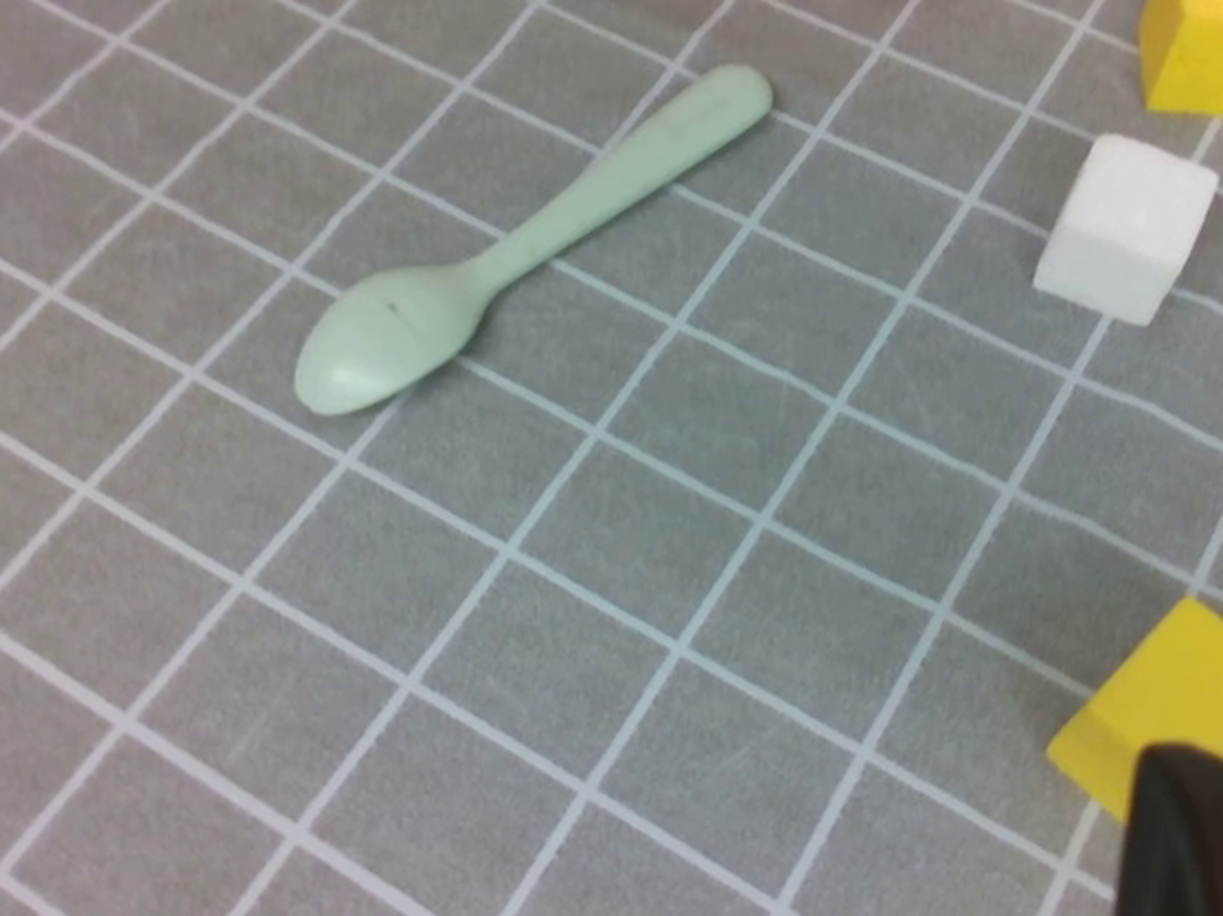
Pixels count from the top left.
The spoon handle located at x=733, y=95 width? Reply in plain English.
Approximately 1.5 centimeters.
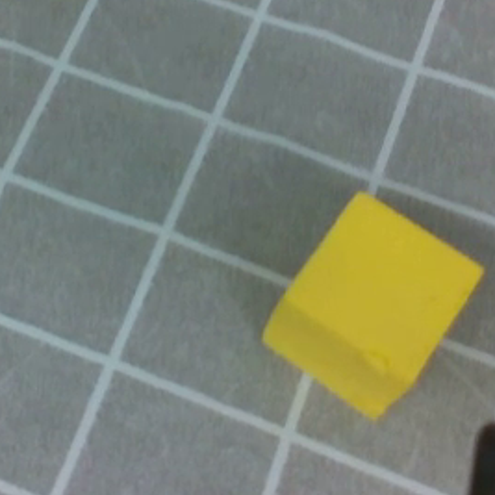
The yellow cube located at x=382, y=290 width? Reply in plain English.
Approximately 3.4 centimeters.
